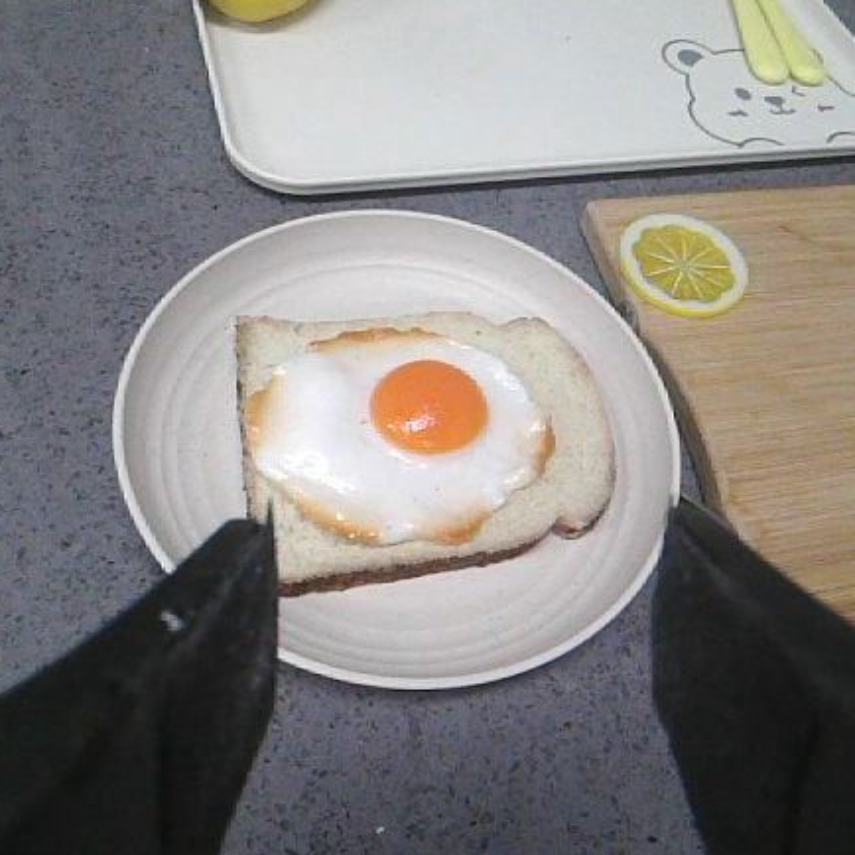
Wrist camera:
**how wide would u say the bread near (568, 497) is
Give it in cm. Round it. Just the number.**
13

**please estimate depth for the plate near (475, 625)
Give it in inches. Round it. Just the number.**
13

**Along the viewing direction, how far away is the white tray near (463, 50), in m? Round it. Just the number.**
0.52

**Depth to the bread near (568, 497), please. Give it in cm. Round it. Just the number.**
34

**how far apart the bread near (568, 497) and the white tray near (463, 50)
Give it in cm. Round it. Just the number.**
28

